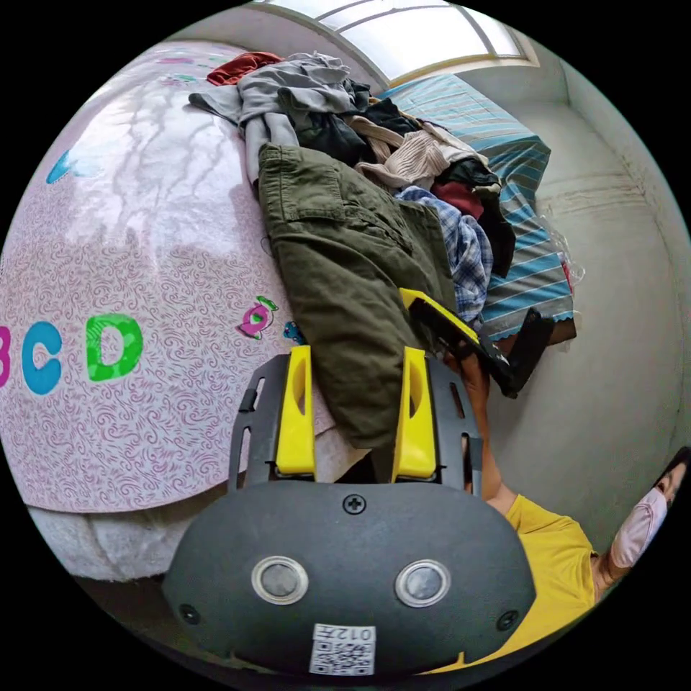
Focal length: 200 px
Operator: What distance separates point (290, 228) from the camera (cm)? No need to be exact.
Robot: approximately 14 centimeters
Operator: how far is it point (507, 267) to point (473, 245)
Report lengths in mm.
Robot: approximately 489 millimeters
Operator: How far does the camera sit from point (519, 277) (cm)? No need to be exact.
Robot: approximately 72 centimeters
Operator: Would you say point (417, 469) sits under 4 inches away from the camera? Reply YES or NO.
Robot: YES
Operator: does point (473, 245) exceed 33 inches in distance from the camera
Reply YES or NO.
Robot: NO
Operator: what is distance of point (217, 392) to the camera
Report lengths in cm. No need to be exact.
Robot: approximately 9 centimeters
